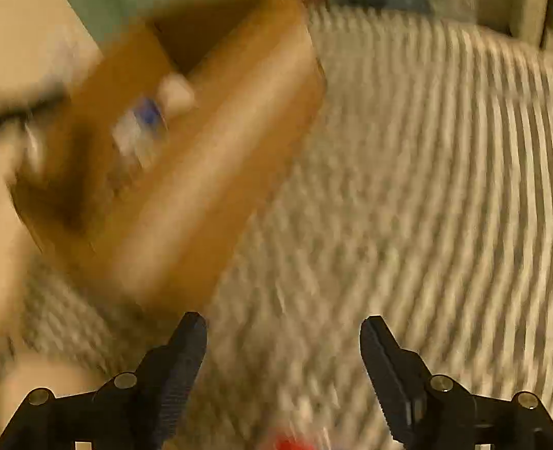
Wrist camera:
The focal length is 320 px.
- How far does the point at (481, 64) lie from the point of view of this shot?
a. 10.5 inches b. 7.1 inches
- a
- Is the cardboard box located at (192, 160) at less than 20 inches from the camera?
a. No b. Yes
- b
- Camera-wise, the checked bedspread located at (489, 200) or the point at (385, 2), which is closer?
a. the point at (385, 2) b. the checked bedspread located at (489, 200)
- b
- how far away is the point at (524, 288) from the camera in this shot
a. 10.3 inches b. 4.7 inches c. 15.1 inches d. 7.0 inches
- d
- Please tell me the depth of the point at (223, 424) as seen from the camera.
a. 20.8 inches b. 7.6 inches c. 34.4 inches d. 12.6 inches
- b
- Measure the straight-line distance from the cardboard box located at (192, 160) to the checked bedspread located at (489, 200).
a. 16.0 inches b. 9.1 inches
- b
- At what distance from the camera does the point at (340, 27) appear?
a. 58.4 inches b. 121.7 inches c. 13.5 inches d. 28.0 inches
- c
- camera to the point at (342, 341) distance pls
a. 14.1 inches b. 2.6 inches c. 4.6 inches d. 8.0 inches
- d
